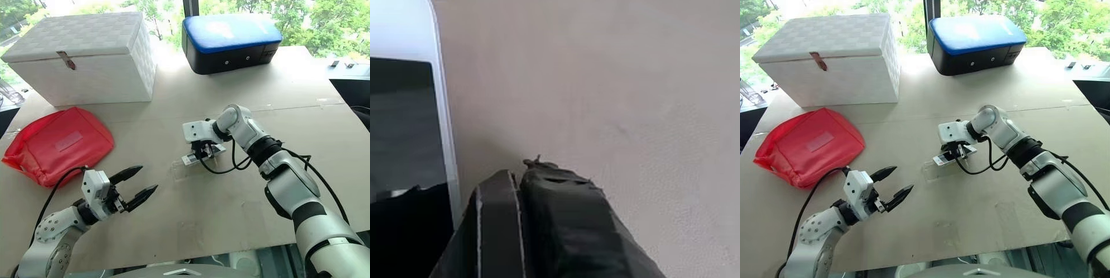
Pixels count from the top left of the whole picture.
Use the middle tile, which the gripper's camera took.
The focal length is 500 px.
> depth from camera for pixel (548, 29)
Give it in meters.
Approx. 0.115 meters
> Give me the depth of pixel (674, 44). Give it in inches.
Approx. 5.1 inches
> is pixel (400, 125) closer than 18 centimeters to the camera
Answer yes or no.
Yes
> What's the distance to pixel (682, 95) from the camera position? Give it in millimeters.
Approx. 127 millimeters
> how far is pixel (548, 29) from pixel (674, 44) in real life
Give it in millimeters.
Approx. 33 millimeters
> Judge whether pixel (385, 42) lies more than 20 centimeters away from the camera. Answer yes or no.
No
